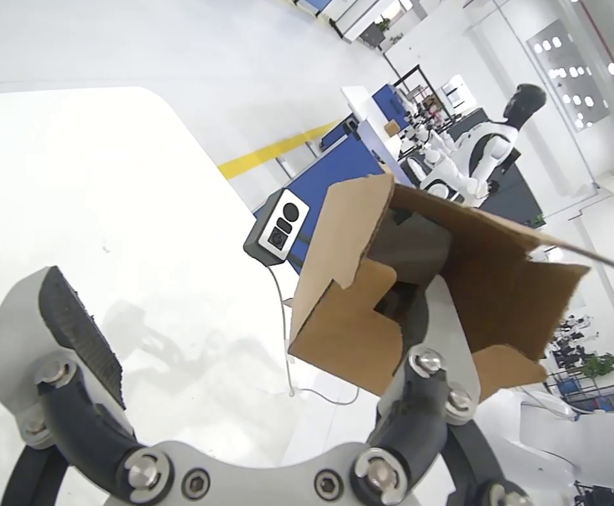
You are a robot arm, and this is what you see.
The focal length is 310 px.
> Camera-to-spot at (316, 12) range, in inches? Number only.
210.5
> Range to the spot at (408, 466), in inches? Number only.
2.4
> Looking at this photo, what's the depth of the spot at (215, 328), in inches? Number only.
16.5
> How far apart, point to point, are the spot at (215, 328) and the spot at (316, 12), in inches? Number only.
254.5
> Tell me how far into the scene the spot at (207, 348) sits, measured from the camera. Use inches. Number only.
15.5
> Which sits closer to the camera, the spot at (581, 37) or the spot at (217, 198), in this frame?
spot at (217, 198)
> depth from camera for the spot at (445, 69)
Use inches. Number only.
236.0
